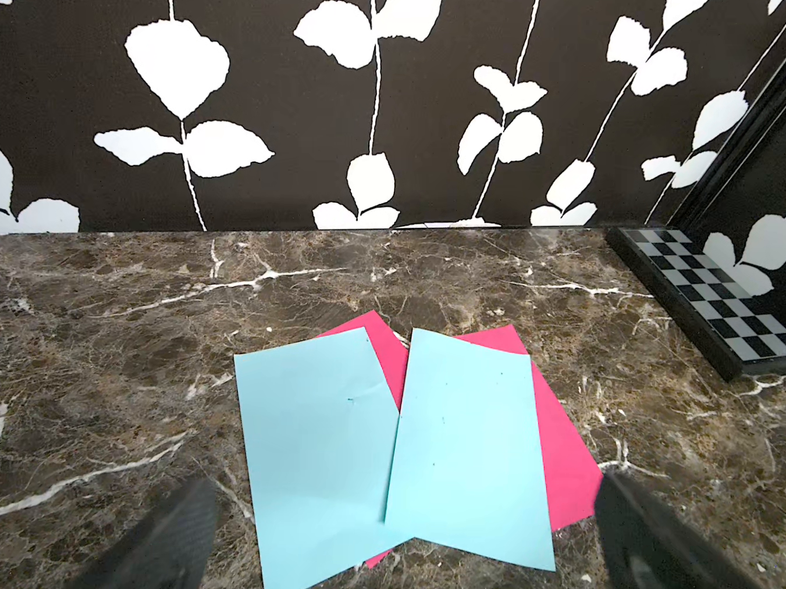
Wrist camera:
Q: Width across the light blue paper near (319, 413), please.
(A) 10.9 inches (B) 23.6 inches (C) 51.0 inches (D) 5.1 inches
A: D
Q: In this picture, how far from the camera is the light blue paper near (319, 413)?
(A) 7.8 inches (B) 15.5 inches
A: B
